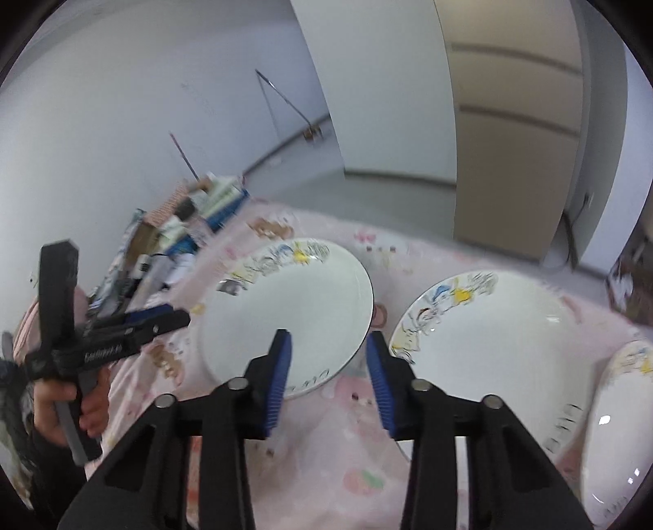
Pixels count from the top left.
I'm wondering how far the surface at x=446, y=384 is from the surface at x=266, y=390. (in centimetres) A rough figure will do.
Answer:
I'd say 17 cm.
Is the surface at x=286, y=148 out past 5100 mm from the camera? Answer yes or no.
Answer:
No.
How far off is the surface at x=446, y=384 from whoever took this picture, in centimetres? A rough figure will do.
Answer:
It's roughly 18 cm from the lens.
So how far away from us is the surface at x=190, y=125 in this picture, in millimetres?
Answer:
It's roughly 1784 mm from the lens.
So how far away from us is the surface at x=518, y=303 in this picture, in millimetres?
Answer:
184 mm.
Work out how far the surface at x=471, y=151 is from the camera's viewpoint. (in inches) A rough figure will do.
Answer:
It's 31 in away.
